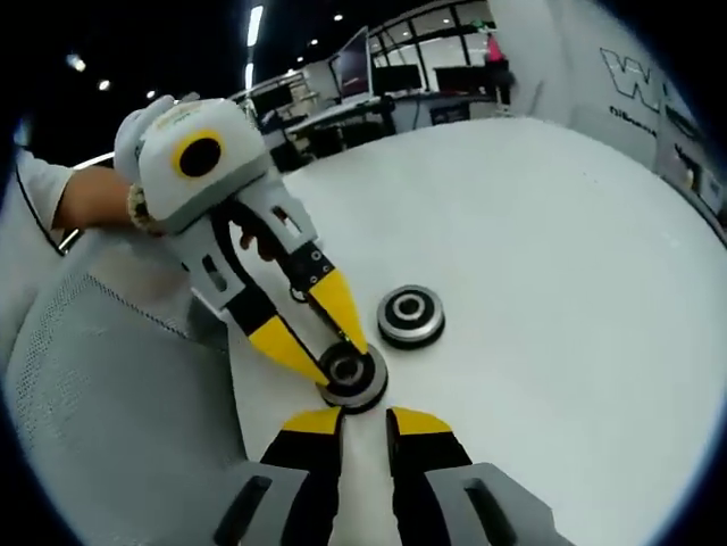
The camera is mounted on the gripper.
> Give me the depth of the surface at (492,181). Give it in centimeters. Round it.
28
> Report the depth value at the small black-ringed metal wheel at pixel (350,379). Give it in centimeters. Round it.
12
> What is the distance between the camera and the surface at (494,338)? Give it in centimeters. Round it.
14
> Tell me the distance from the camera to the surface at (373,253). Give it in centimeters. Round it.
22
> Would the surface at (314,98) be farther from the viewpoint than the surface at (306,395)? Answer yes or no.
Yes
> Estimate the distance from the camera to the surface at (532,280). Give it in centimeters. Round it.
16
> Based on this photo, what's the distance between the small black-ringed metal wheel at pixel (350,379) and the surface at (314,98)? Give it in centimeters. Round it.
479
